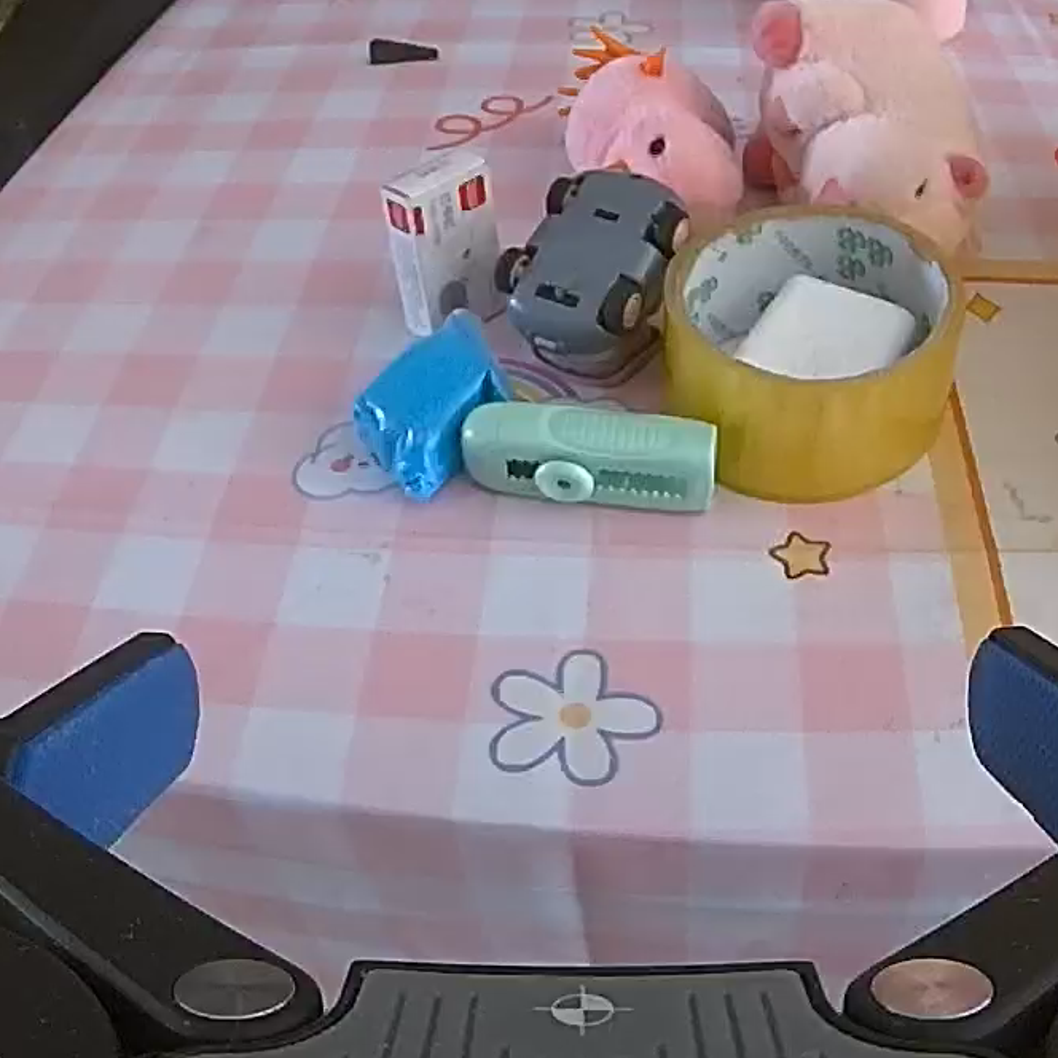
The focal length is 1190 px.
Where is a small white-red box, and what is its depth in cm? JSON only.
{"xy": [442, 236], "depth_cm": 35.5}
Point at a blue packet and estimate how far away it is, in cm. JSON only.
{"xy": [426, 407], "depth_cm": 31.9}
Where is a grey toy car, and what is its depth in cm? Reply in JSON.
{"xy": [596, 268], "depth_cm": 34.0}
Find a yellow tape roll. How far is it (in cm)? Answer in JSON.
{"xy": [808, 356], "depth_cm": 33.1}
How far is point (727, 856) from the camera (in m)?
0.25
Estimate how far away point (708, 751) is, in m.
0.26
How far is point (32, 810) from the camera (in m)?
0.08
